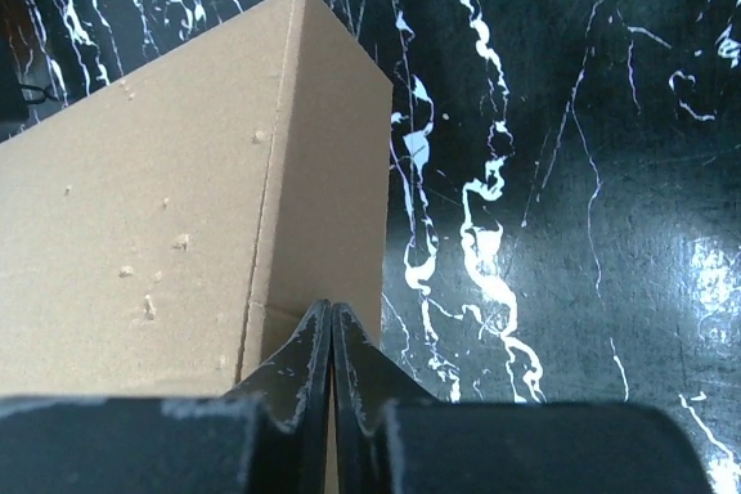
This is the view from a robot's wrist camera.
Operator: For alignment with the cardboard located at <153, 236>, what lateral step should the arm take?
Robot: Left by 0.059 meters
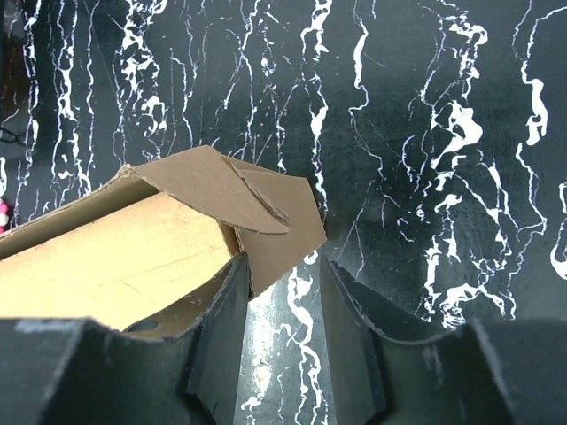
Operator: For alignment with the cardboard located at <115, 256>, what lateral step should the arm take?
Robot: Left by 0.081 meters
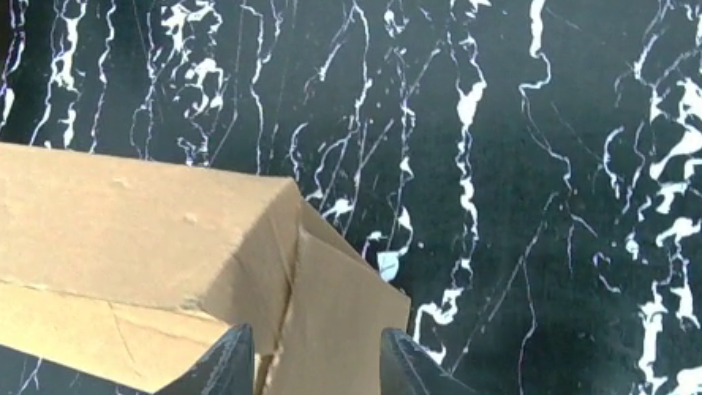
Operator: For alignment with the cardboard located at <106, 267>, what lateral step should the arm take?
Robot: Left by 0.058 meters
